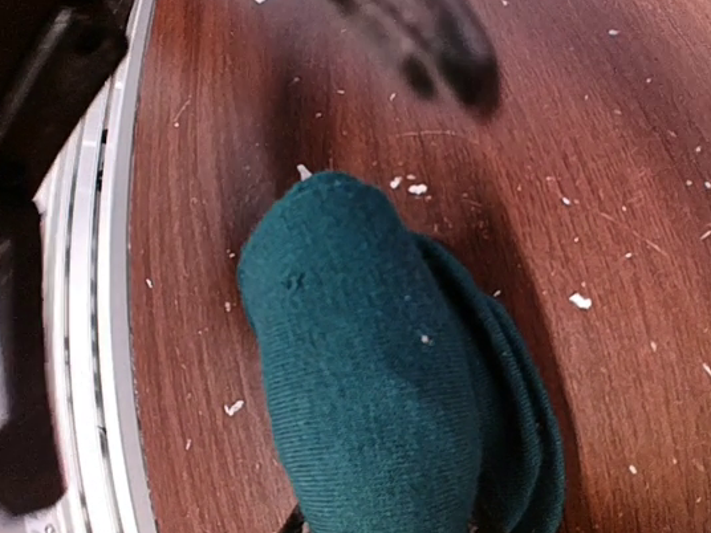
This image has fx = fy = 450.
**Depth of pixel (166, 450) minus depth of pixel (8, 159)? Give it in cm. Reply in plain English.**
The difference in camera distance, pixel (166, 450) minus pixel (8, 159), is 5.9 cm.

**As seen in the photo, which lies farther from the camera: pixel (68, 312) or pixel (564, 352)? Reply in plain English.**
Of pixel (68, 312) and pixel (564, 352), the one sitting further away is pixel (68, 312).

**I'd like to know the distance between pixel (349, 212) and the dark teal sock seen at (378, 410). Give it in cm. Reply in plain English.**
Going straight from pixel (349, 212) to the dark teal sock seen at (378, 410) covers 3.1 cm.

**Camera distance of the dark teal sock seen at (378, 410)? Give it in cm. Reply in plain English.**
In this image, the depth of the dark teal sock seen at (378, 410) is roughly 6.2 cm.

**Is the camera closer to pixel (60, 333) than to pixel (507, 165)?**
No

